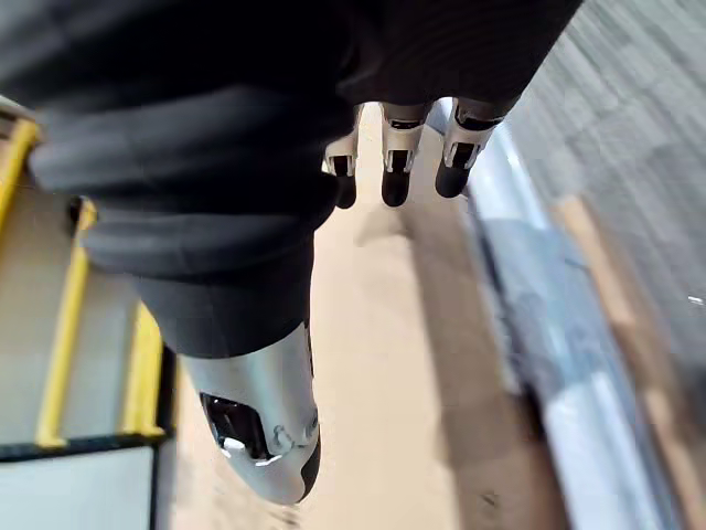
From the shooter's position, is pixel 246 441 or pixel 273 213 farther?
pixel 246 441

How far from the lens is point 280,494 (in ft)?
0.298

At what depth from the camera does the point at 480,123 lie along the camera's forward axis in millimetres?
111

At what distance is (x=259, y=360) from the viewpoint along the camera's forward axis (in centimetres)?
6.6

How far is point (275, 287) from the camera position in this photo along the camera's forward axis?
6.0cm

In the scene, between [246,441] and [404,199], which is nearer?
[246,441]

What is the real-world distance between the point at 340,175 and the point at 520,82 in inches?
3.17

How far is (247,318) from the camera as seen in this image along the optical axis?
6.0 centimetres

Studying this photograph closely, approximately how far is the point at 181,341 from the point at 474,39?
7.7 centimetres

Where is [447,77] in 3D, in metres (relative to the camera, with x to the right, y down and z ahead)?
(0.022, -0.042, 0.071)

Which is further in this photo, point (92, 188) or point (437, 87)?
point (437, 87)

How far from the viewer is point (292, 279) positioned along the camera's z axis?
0.063m

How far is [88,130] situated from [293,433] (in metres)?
0.071

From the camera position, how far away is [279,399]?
7.3 cm

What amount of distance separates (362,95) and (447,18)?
2.0 centimetres

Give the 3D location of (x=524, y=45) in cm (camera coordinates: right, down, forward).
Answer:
(3.4, -4.4, 6.3)

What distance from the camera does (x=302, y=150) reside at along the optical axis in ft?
0.176

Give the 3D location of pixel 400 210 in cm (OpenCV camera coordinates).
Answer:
(2.8, -3.4, 16.9)

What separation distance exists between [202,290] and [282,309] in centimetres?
1.5

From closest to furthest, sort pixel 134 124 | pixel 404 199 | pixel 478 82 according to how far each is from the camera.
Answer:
pixel 134 124, pixel 478 82, pixel 404 199

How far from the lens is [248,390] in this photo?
0.228ft

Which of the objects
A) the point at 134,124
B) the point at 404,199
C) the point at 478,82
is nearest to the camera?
the point at 134,124

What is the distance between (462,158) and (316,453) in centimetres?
12.3
